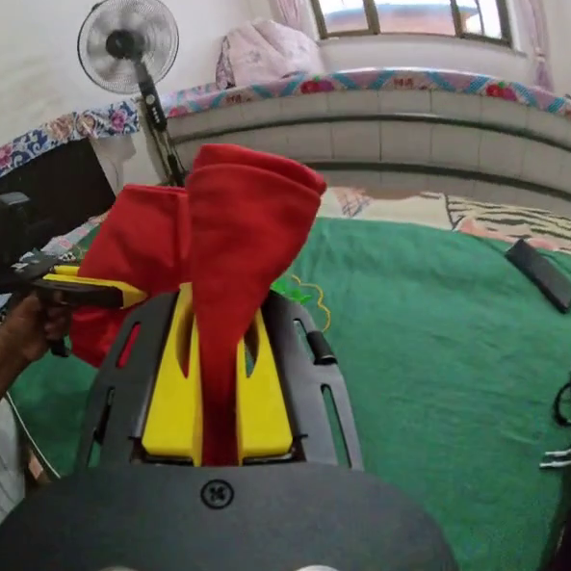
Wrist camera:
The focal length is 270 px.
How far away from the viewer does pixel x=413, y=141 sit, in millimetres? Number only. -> 1035
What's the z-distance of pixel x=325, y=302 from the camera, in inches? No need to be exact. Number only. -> 19
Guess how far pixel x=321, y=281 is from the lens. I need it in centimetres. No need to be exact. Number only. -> 51
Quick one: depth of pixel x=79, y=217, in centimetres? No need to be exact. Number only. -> 103
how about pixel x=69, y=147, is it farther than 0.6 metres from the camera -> yes
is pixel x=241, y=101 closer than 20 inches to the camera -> no
